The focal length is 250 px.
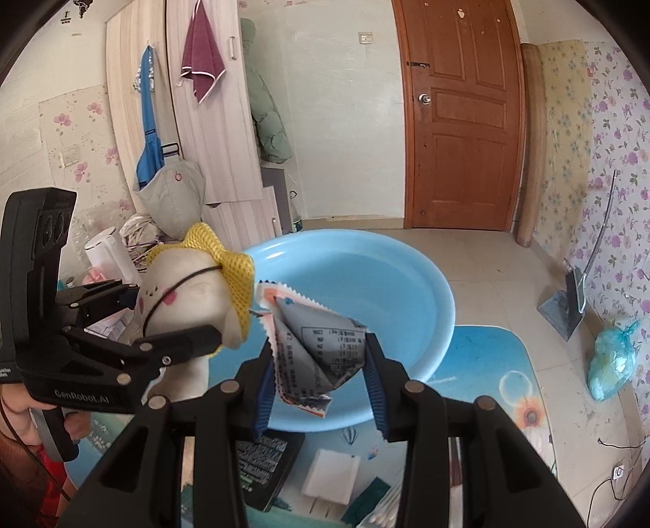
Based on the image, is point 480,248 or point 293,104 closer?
point 293,104

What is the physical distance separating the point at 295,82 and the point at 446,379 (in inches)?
61.22

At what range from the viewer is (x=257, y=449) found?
0.165m

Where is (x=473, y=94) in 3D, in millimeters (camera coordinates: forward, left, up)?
(996, -917, 1087)

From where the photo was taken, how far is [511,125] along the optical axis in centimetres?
104.3

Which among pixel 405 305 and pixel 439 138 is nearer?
pixel 405 305

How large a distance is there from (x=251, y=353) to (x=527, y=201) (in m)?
1.819

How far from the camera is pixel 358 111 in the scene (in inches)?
47.85

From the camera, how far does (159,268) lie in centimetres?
13.4

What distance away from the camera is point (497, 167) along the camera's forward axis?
1244mm

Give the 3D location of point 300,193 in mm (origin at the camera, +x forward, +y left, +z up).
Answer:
(1588, 143, 530)

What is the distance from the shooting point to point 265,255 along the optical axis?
1.001 ft

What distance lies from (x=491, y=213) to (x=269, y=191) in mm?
1500

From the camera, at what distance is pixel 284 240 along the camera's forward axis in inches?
12.31

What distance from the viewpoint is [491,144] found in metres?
1.165

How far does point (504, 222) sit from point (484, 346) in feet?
5.696

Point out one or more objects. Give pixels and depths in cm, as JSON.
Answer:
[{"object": "cluttered bench", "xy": [500, 366], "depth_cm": 22.1}, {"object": "folded foil sachet", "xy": [317, 345], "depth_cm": 10.6}, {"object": "light blue basin", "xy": [366, 276], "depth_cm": 30.1}]

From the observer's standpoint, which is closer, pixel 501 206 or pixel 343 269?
pixel 343 269
